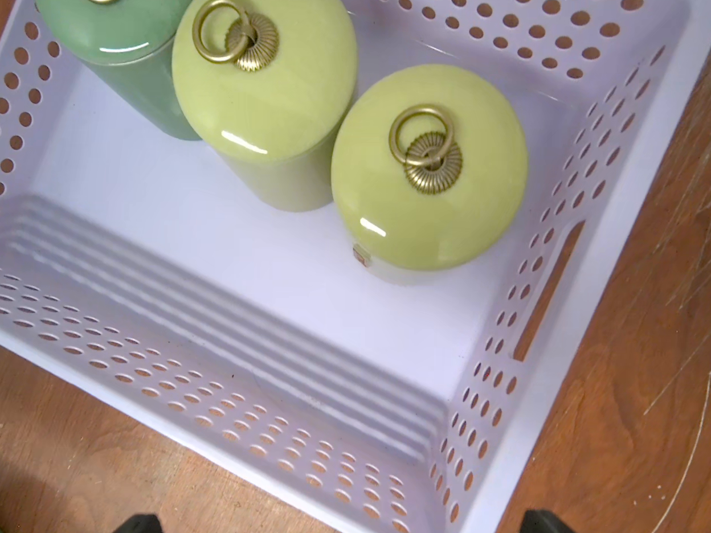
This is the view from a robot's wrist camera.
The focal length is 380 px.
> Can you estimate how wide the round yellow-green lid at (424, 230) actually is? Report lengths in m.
0.077
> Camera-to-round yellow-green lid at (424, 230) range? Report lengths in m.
0.153
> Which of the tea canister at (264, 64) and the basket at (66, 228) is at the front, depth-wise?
tea canister
